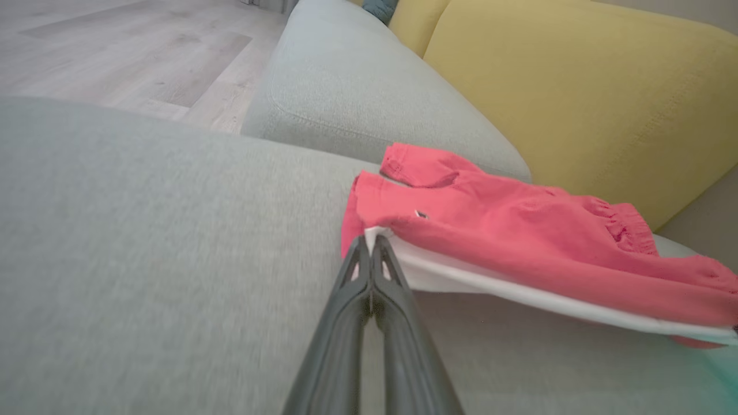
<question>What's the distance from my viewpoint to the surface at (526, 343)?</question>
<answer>16.2 cm</answer>
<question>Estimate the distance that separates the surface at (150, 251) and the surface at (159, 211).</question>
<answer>3.1 cm</answer>
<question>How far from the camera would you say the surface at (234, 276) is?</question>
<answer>13.8 cm</answer>
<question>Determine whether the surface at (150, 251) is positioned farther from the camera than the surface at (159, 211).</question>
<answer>nope</answer>
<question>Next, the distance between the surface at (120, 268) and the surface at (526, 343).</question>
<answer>21.5 cm</answer>
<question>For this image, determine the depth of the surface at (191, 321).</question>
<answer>11.7 cm</answer>
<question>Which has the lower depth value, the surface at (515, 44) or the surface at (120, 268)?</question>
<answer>the surface at (120, 268)</answer>
